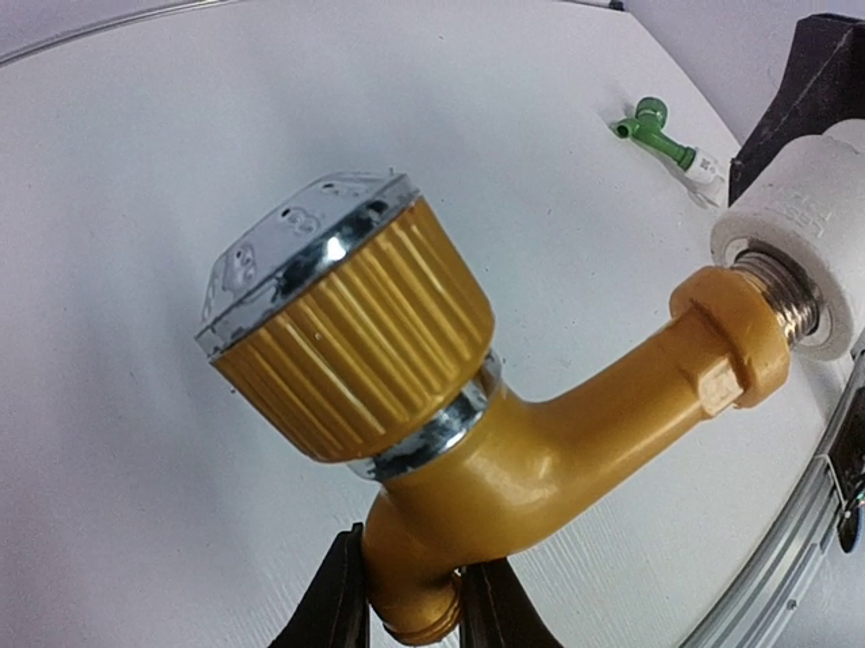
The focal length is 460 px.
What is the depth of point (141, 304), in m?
0.244
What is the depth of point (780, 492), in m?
0.352
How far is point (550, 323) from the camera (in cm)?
32.8
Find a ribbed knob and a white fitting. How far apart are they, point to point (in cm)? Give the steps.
Ribbed knob: pixel (380, 343), depth: about 5.4 cm
White fitting: pixel (803, 208), depth: about 6.0 cm
Difference across the image: about 7.6 cm
Depth difference = 6.0 - 5.4 = 0.6 cm
Straight-line distance = sqrt(difference across the image^2 + depth difference^2) = sqrt(7.6^2 + 0.6^2) = 7.6 cm
